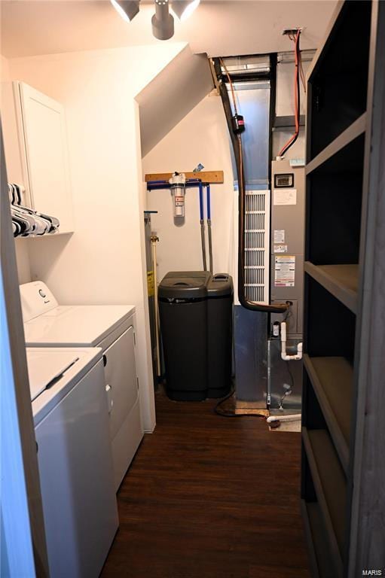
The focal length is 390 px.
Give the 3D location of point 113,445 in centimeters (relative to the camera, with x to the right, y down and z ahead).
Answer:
(-41, 81, 198)

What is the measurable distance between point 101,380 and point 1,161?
1.16m

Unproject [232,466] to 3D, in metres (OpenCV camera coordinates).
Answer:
(0.23, 1.04, 2.27)

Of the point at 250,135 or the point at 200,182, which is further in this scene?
the point at 200,182

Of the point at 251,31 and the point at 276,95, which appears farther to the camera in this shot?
the point at 276,95

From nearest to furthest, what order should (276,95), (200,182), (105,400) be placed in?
(105,400) → (276,95) → (200,182)

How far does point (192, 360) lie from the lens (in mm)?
2990

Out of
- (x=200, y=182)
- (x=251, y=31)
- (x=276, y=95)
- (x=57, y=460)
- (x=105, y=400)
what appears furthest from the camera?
(x=200, y=182)

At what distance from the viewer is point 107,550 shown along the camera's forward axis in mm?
1675

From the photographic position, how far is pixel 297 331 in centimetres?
274

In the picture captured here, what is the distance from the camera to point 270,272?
8.80ft

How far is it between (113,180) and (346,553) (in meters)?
2.12

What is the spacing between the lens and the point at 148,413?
2604 mm

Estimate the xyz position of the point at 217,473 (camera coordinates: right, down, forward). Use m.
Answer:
(0.14, 1.06, 2.21)

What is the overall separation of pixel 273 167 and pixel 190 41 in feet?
2.90

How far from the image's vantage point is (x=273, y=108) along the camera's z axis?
252cm

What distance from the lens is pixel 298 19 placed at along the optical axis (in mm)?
1938

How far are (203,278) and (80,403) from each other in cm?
177

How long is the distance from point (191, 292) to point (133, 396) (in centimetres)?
88

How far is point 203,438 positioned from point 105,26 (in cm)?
244

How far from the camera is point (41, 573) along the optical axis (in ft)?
2.74

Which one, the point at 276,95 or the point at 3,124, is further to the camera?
the point at 276,95

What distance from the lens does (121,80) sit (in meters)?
2.25
